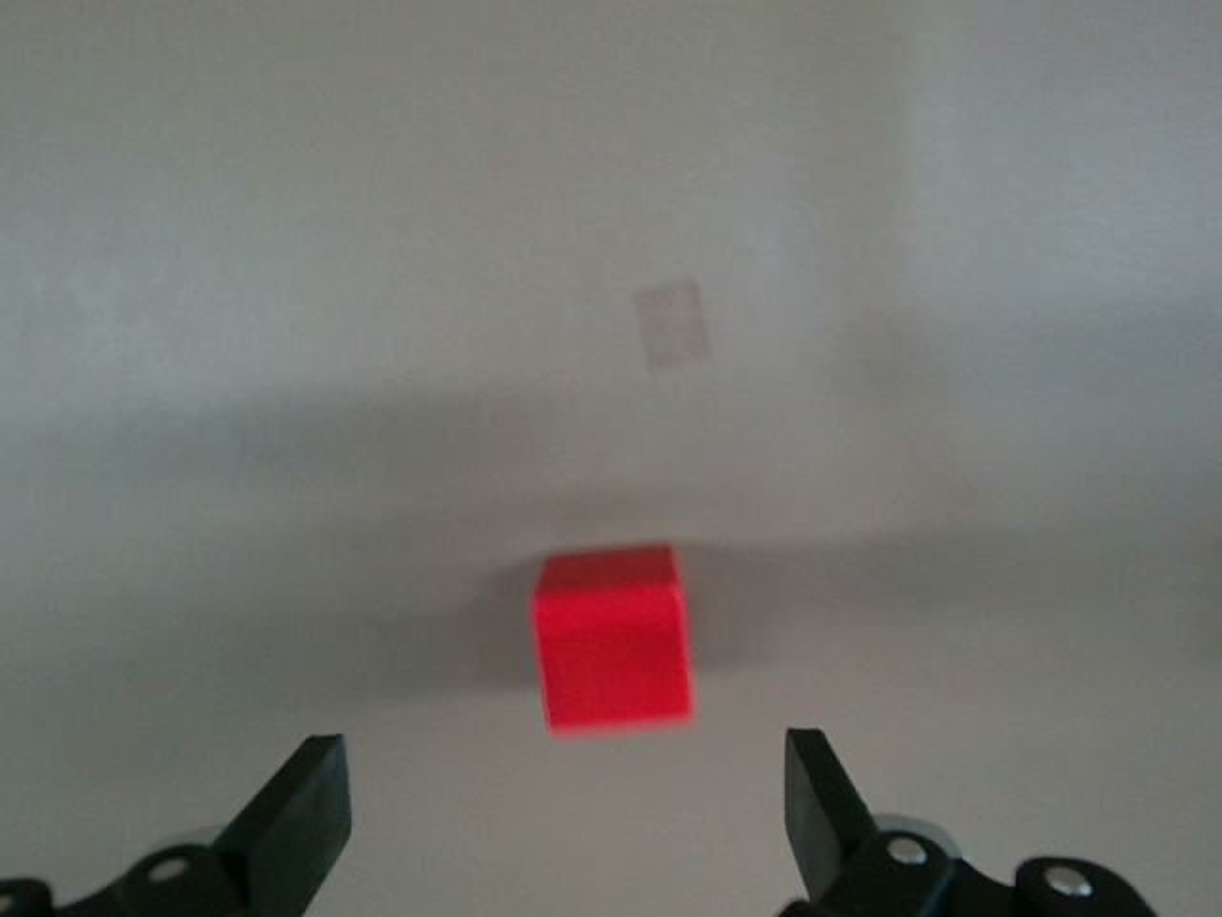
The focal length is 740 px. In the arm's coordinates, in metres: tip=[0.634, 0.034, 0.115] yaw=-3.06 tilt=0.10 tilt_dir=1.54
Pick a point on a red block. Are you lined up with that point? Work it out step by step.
Red block: at (611, 635)
Spot straight below the gripper: (587, 615)
Offset right in the picture ≈ 0.007 m
Offset up in the picture ≈ -0.007 m
Picture right, in the arm's axes = (cos(yaw), sin(yaw)) = (cos(-3.06), sin(-3.06)) = (-0.997, -0.082)
Picture up, in the arm's axes = (-sin(yaw), cos(yaw)) = (0.082, -0.997)
Move = offset right × picture right + offset up × picture up = 0.007 × (-0.997, -0.082) + (-0.007) × (0.082, -0.997) = (-0.008, 0.006) m
New position = tip + move = (0.634, 0.034) + (-0.008, 0.006) = (0.626, 0.040) m
Length of the move = √((-0.008)² + 0.006²) = 0.010 m
Lined up (within 0.02 m)? 0.010 < 0.02, so yes
